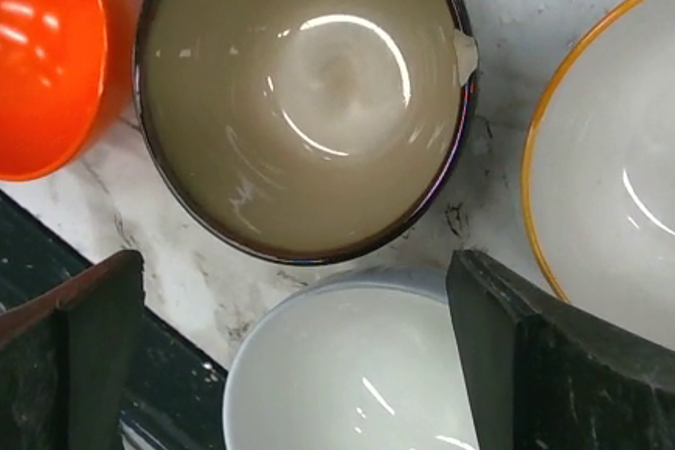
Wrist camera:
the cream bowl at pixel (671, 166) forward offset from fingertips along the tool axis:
4.8 cm
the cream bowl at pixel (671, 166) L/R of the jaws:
Right
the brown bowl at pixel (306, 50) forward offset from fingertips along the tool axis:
10.7 cm
